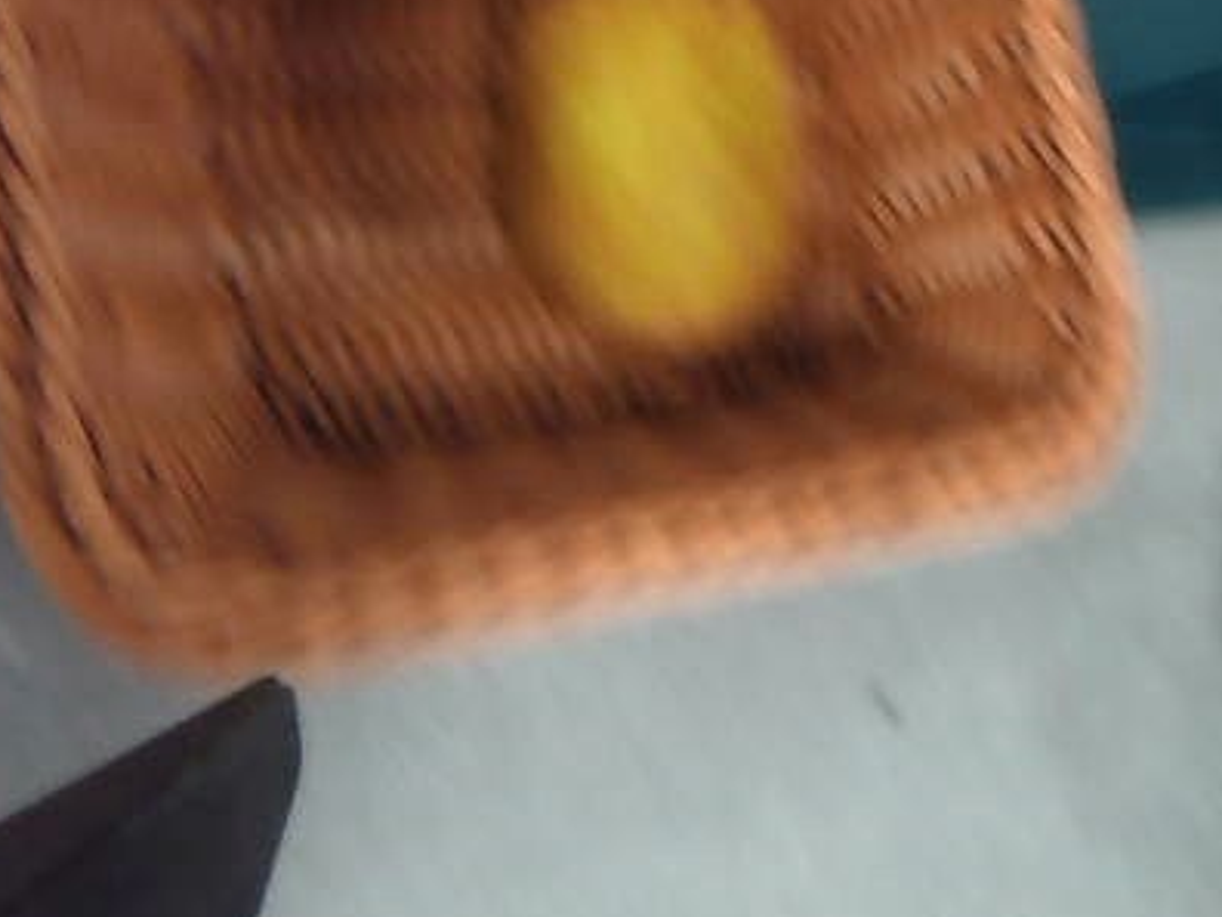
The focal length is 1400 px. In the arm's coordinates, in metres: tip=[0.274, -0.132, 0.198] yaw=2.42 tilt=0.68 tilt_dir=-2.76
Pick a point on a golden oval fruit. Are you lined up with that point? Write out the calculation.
Golden oval fruit: pixel (652, 149)
Going straight down, the gripper lands at: (529, 715)
Offset right in the picture ≈ 0.008 m
Offset up in the picture ≈ 0.099 m
Picture right, in the arm's axes = (cos(yaw), sin(yaw)) = (cos(2.42), sin(2.42)) = (-0.751, 0.661)
Picture up, in the arm's axes = (-sin(yaw), cos(yaw)) = (-0.661, -0.751)
Move = offset right × picture right + offset up × picture up = 0.008 × (-0.751, 0.661) + 0.099 × (-0.661, -0.751) = (-0.071, -0.069) m
New position = tip + move = (0.274, -0.132) + (-0.071, -0.069) = (0.203, -0.201) m
Distance to move = √((-0.071)² + (-0.069)²) = 0.099 m
Lined up (within 0.02 m)? 0.099 ≥ 0.02, so no
